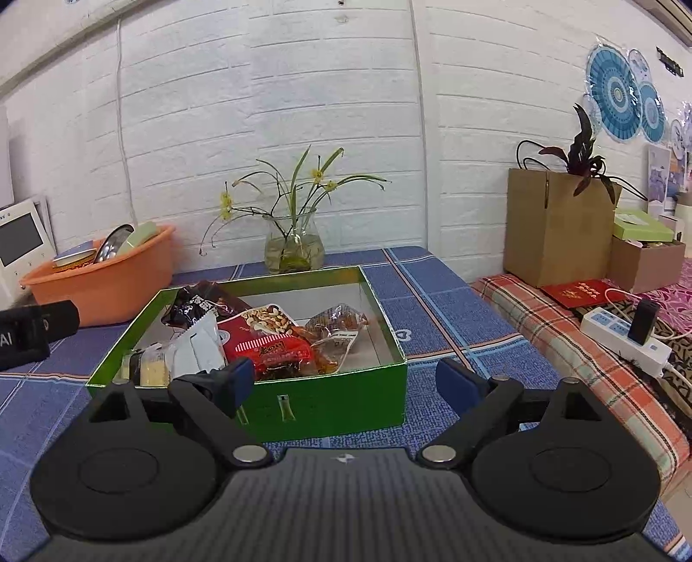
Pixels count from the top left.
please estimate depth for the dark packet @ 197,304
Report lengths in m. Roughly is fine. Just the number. 0.35
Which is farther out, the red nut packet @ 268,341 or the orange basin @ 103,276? orange basin
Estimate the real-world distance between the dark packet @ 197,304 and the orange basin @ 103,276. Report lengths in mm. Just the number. 216
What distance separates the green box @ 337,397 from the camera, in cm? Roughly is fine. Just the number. 23
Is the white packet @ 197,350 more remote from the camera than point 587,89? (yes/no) No
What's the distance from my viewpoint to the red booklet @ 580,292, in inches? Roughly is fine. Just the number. 23
